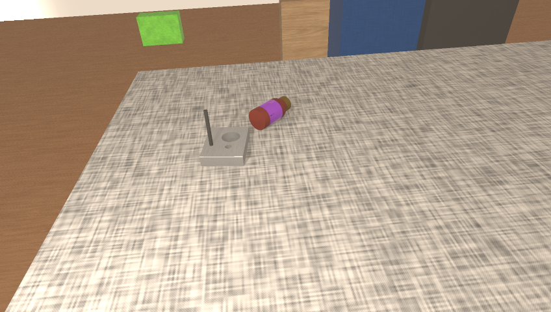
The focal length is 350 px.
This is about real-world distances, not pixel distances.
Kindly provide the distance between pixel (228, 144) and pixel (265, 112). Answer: Approx. 10 centimetres.
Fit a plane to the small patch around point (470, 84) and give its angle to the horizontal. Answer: Approx. 0 degrees.
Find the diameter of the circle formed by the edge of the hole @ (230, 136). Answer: Approx. 3 centimetres.
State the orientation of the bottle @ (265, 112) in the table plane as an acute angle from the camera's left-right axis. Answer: Approx. 50 degrees.
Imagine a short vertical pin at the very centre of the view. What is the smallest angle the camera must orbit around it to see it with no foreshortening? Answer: Approx. 35 degrees.
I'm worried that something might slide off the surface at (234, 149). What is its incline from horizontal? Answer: Approx. 1 degree.
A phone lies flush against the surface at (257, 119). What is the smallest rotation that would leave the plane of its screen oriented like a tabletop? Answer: Approx. 90 degrees.
